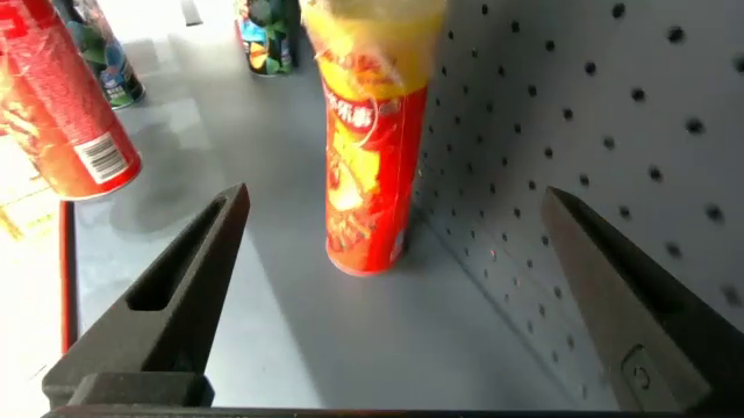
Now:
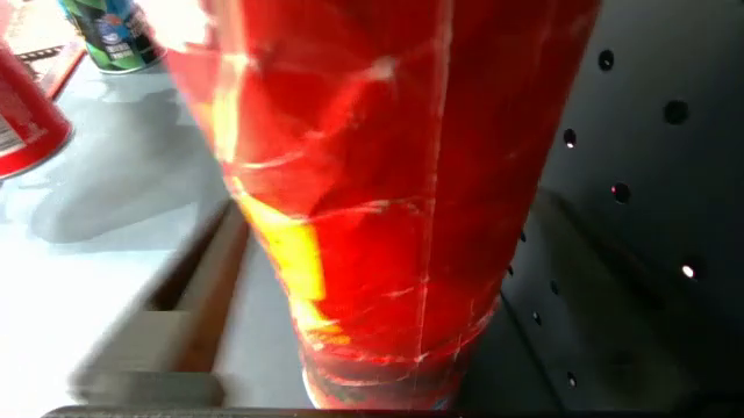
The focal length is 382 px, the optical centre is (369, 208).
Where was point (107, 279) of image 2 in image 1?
hidden
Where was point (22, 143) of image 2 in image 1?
[127, 166]
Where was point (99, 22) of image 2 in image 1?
[102, 73]
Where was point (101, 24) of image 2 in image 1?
[104, 74]
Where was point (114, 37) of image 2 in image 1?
[112, 83]
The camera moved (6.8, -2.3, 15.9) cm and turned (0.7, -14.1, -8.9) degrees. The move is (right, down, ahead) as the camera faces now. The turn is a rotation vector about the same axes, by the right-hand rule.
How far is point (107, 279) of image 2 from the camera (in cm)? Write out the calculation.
In image 1: hidden, so can't triangulate
Depth ≈ 22.0 cm
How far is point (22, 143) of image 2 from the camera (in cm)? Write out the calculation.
In image 1: (127, 166)
Lens distortion: small
Without the rotation = (127, 166) rotated by (-0.7, 14.1, 8.9) degrees = (251, 149)
Parallax in x = 251 - 22 = 229 px
Pixels from centre = 251 - 369 = -118 px
Depth = (focal length · move right - pixels from centre · move ahead) / parallax = (382 · 6.8 - (-118) · 15.9) / 229 = (2597.6 - (-1876.2)) / 229 = 4473.8 / 229 = 19.5 cm
